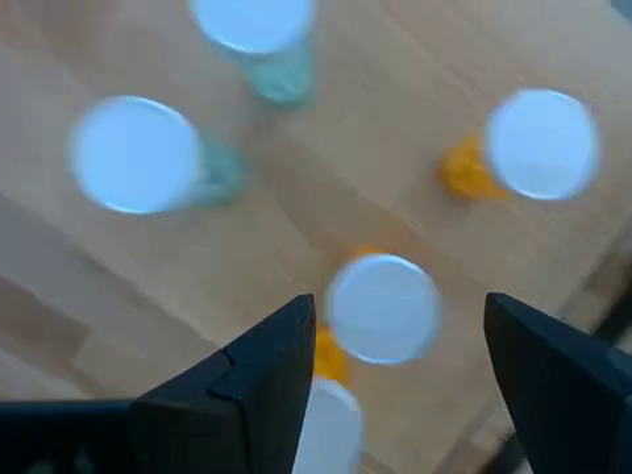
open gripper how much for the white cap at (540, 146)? Probably around 2.7cm.
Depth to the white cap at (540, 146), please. Somewhere near 10.1cm.
